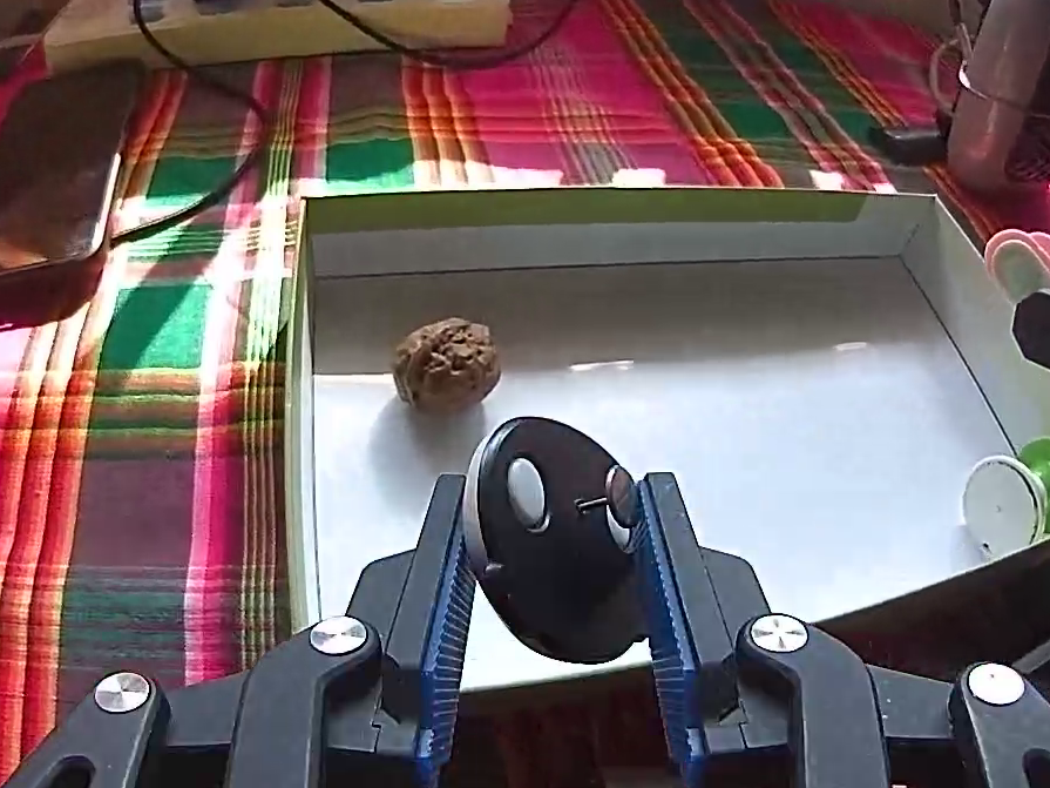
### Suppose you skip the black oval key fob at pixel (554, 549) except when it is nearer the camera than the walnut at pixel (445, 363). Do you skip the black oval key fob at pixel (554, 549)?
no

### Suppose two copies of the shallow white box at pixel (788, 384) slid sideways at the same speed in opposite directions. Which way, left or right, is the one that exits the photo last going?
left

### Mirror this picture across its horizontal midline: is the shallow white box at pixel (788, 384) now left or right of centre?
right

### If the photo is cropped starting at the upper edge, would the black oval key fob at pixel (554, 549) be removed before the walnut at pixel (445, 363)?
no

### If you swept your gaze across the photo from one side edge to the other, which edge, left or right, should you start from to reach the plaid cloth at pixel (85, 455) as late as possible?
right

